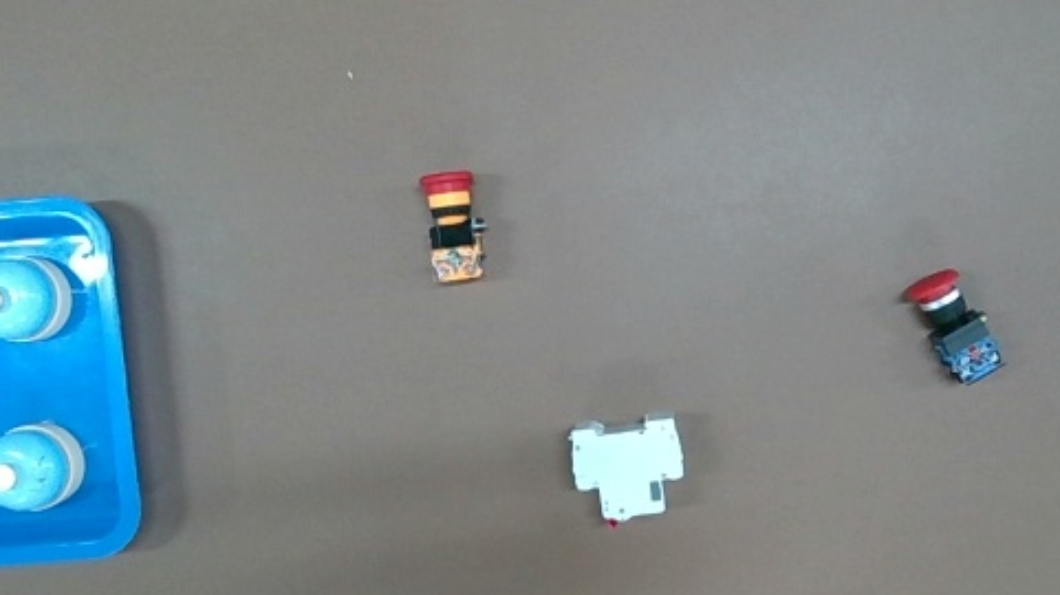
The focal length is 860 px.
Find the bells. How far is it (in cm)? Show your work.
Pixel: (18, 300)
Edge pixels: (17, 258), (17, 342)
Apparent span = 342 - 258 = 84 px
Real span ≈ 6.1 cm
Depth = focal length * real span / apparent span = 860 * 6.1 / 84 = 62.5 cm
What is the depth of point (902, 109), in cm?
61.3
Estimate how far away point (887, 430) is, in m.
0.630
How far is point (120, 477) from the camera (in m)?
0.610
